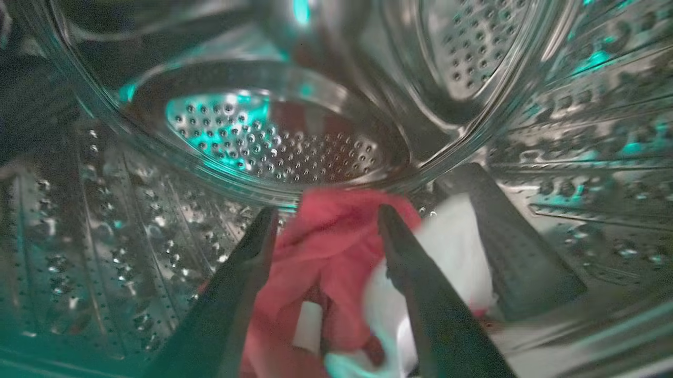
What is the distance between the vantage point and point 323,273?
152 millimetres

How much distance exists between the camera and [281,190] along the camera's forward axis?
361 mm

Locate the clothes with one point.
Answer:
(326, 236)

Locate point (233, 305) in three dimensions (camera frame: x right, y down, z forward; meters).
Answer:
(-0.026, 0.032, 0.067)

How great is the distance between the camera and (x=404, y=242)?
86 mm

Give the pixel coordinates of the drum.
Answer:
(273,142)

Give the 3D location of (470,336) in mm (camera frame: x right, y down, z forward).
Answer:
(31, 36, 58)

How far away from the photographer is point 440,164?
1.179 ft

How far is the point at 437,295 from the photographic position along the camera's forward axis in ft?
0.224

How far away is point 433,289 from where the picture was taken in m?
0.070

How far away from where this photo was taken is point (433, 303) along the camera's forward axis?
0.067 m

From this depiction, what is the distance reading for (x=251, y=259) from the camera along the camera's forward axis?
8.0 cm
